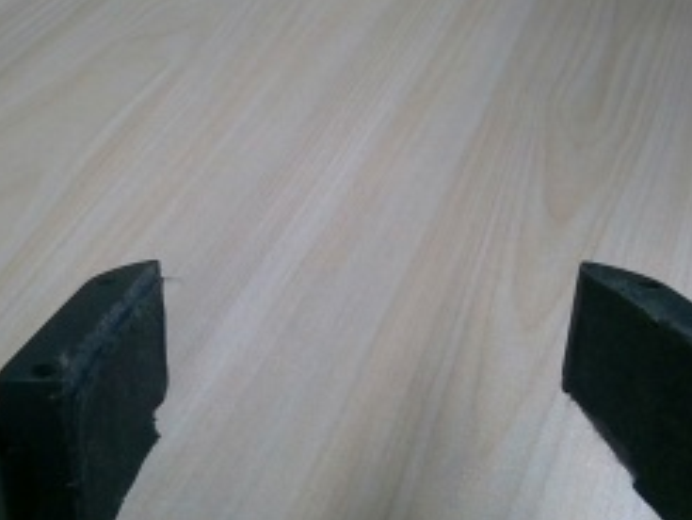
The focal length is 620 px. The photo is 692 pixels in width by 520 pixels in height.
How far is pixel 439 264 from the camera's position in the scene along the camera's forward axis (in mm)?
191

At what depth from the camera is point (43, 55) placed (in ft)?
0.808

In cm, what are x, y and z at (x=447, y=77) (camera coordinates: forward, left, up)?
(24.3, -4.0, 7.2)

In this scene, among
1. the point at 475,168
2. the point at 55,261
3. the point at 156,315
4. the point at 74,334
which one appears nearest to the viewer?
the point at 74,334

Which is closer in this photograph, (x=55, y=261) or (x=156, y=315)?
(x=156, y=315)

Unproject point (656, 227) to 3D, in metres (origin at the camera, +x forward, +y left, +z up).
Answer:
(0.202, -0.099, 0.010)

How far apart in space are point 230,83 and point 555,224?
0.132m

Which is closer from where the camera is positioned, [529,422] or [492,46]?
[529,422]

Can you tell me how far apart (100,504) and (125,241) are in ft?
0.425

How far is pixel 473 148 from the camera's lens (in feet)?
0.724

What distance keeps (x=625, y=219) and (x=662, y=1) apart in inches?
5.31

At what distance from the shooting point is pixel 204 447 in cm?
15.5

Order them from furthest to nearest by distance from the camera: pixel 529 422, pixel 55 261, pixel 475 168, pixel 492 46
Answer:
pixel 492 46 → pixel 475 168 → pixel 55 261 → pixel 529 422

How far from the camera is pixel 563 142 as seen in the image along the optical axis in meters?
0.224

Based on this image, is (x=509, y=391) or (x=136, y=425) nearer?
(x=136, y=425)

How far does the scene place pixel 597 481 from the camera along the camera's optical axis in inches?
6.04

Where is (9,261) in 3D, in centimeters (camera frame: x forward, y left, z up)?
(18.6, 10.5, 0.0)

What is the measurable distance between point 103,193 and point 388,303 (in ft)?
0.338

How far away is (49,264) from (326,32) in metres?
0.148

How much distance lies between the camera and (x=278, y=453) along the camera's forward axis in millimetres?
154

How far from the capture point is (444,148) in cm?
22.0

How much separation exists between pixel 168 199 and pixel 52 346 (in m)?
0.136

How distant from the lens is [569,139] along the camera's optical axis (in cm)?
22.5
